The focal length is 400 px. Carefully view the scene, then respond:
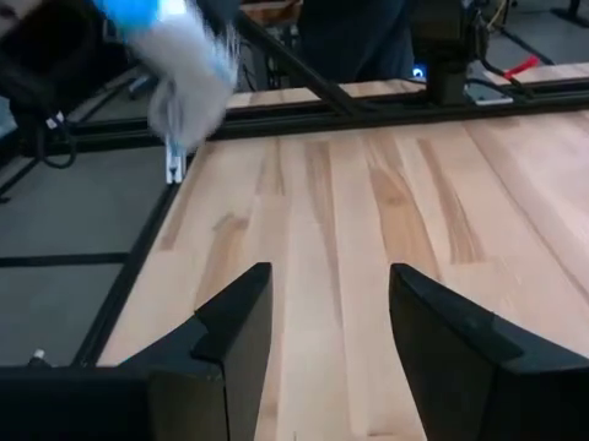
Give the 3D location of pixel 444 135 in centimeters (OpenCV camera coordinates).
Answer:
(20.1, -11.4, 52.9)

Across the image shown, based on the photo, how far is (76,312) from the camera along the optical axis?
34.6 centimetres

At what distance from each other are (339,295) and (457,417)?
259mm

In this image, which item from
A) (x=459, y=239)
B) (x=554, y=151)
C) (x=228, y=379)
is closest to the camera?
(x=228, y=379)

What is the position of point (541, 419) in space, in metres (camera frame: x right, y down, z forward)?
(0.032, 0.025, 0.050)

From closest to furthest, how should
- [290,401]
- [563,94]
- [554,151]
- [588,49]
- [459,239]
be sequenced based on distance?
[290,401]
[459,239]
[554,151]
[563,94]
[588,49]

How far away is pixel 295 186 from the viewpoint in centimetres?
47.0

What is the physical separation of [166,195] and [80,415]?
1.546ft

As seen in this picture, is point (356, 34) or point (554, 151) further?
point (356, 34)

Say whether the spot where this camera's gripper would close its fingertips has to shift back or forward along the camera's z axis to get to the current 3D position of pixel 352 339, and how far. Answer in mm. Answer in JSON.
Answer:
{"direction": "forward", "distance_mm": 185}

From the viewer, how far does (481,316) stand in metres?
0.074

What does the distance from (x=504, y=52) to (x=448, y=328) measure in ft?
12.941

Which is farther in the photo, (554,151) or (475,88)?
(475,88)

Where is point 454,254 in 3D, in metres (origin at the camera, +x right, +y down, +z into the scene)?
(0.143, 0.030, 0.353)

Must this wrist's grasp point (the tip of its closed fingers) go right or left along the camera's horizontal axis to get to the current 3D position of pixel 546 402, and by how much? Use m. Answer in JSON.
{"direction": "right", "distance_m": 0.019}

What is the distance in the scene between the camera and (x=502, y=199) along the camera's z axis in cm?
40.6

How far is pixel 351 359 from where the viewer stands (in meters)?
0.281

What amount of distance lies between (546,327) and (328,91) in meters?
0.396

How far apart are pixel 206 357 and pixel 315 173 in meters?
0.436

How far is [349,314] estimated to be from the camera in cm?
31.4

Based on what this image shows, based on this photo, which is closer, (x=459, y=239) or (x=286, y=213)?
(x=459, y=239)

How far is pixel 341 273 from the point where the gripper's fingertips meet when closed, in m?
0.244

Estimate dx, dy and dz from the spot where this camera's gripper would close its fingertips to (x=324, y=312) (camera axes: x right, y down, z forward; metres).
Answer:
(0.011, 0.055, 0.208)

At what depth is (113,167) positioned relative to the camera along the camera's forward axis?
58.5 centimetres

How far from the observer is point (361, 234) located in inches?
15.24

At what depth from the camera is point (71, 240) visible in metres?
1.799

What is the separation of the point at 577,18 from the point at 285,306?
4.876 meters
